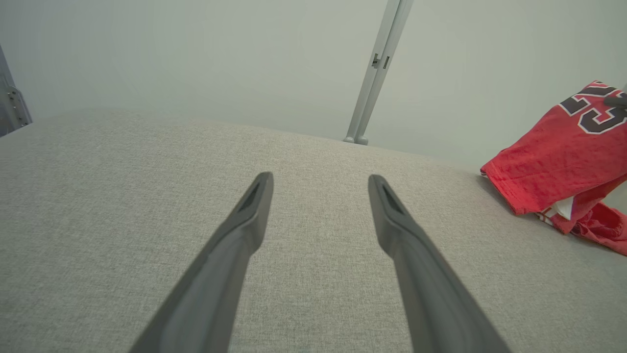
**Question:** i need the depth for the grey metal post at (371, 72)
**Answer:** roughly 26 inches

**Question:** How far does the garment at (563, 157) lie from the point of view of this shot?
**Answer:** roughly 13 inches

**Question:** Distance, the grey metal post at (371, 72) to the point at (205, 120)?
**Answer:** roughly 19 inches

**Question:** Estimate the true distance between the garment at (563, 157) and the point at (464, 229).
**Answer:** roughly 8 inches

**Question:** How far away from the viewer does the point at (227, 88) sit?
**Answer:** roughly 25 inches

**Question:** Depth estimate for the point at (205, 120), please.
**Answer:** roughly 16 inches

**Question:** What distance is the point at (63, 239) from the camera at?
**Answer:** roughly 7 inches

**Question:** what is distance between the point at (360, 280) and the point at (227, 88)
**Answer:** roughly 24 inches

